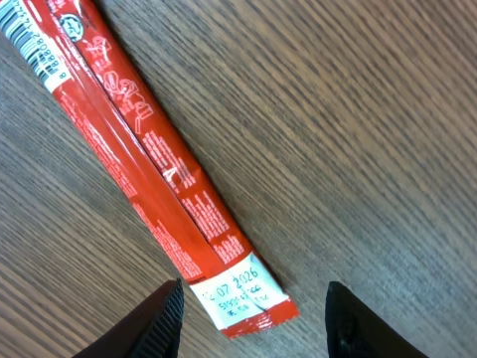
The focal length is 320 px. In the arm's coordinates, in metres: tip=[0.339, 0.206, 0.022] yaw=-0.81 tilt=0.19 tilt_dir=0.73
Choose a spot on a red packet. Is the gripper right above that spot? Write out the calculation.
Red packet: pixel (56, 30)
Spot straight below the gripper: (252, 255)
Offset right in the image ≈ -0.063 m
Offset up in the image ≈ 0.077 m
Image right, in the arm's axes = (cos(yaw), sin(yaw)) = (cos(-0.81), sin(-0.81)) = (0.689, -0.724)
Image up, in the arm's axes = (-sin(yaw), cos(yaw)) = (0.724, 0.689)
Move = offset right × image right + offset up × image up = -0.063 × (0.689, -0.724) + 0.077 × (0.724, 0.689) = (0.012, 0.099) m
Target = tip + move = (0.339, 0.206) + (0.012, 0.099) = (0.351, 0.305) m
Distance to move = √(0.012² + 0.099²) = 0.100 m
Lined up (within 0.02 m)? 0.100 ≥ 0.02, so no
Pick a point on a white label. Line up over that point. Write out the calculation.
White label: pixel (241, 292)
Spot straight below the gripper: (252, 255)
Offset right in the image ≈ -0.005 m
Offset up in the image ≈ -0.015 m
Image right, in the arm's axes = (cos(yaw), sin(yaw)) = (cos(-0.81), sin(-0.81)) = (0.689, -0.724)
Image up, in the arm's axes = (-sin(yaw), cos(yaw)) = (0.724, 0.689)
Move = offset right × image right + offset up × image up = -0.005 × (0.689, -0.724) + (-0.015) × (0.724, 0.689) = (-0.014, -0.007) m
Target = tip + move = (0.339, 0.206) + (-0.014, -0.007) = (0.325, 0.199) m
Distance to move = √((-0.014)² + (-0.007)²) = 0.016 m
Lined up already (within 0.02 m)? 0.016 < 0.02, so yes
